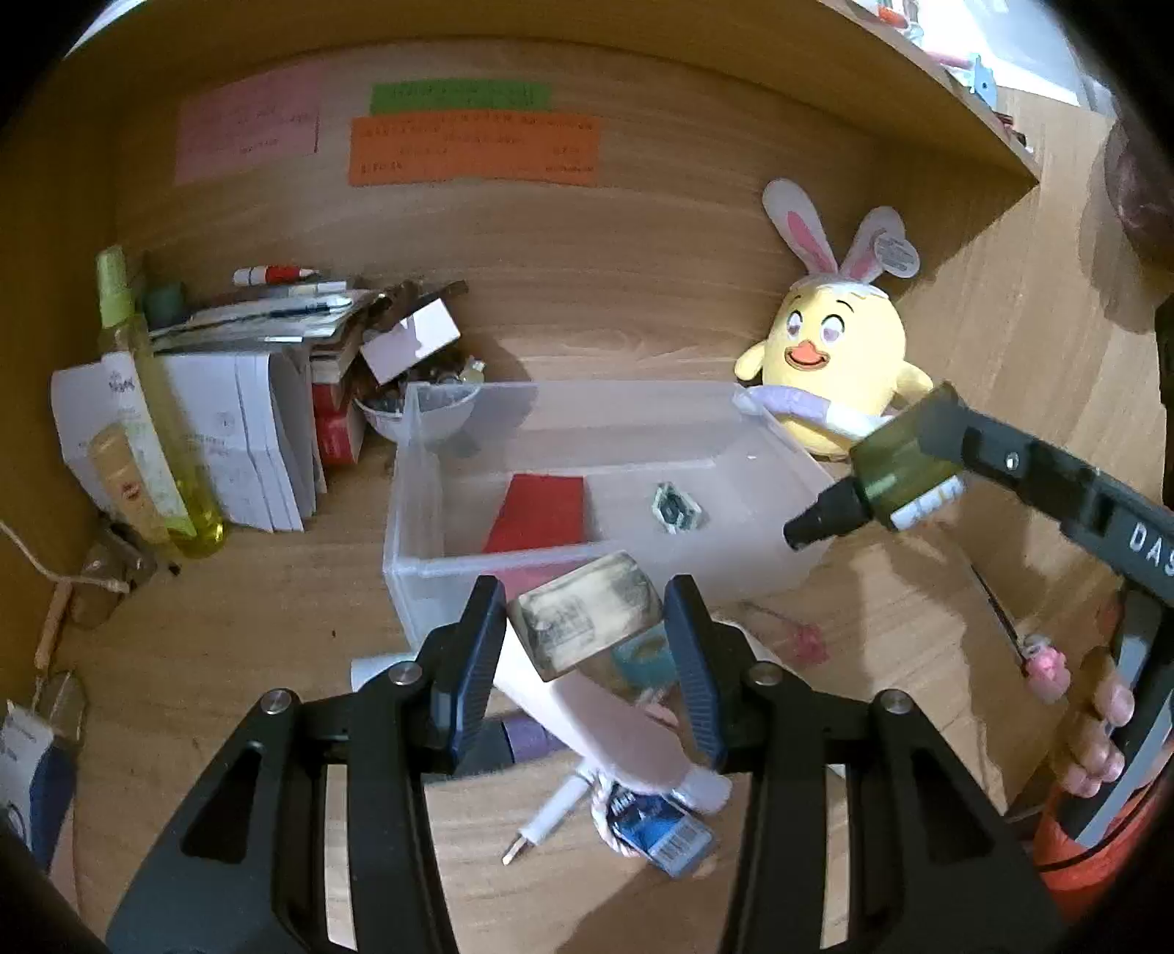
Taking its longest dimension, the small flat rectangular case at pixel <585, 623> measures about 3.9 cm.
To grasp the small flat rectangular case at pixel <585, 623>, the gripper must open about 2.3 cm.
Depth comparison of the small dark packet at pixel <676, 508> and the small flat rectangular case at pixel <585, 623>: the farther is the small dark packet.
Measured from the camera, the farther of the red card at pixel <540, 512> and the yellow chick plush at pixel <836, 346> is the yellow chick plush.
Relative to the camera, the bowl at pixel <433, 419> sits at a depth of 30.6 cm.
